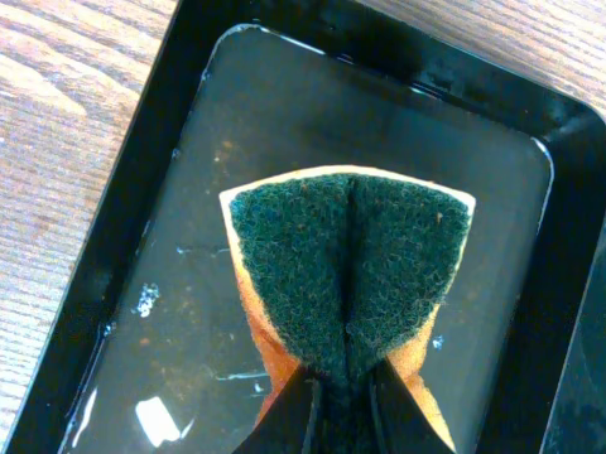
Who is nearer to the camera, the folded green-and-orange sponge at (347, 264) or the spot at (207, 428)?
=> The folded green-and-orange sponge at (347, 264)
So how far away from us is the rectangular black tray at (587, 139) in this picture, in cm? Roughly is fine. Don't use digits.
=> Seventeen centimetres
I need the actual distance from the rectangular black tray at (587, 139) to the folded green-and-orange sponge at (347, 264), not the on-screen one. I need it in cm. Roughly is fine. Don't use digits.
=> Fifteen centimetres
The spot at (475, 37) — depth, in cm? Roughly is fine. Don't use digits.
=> Twenty centimetres
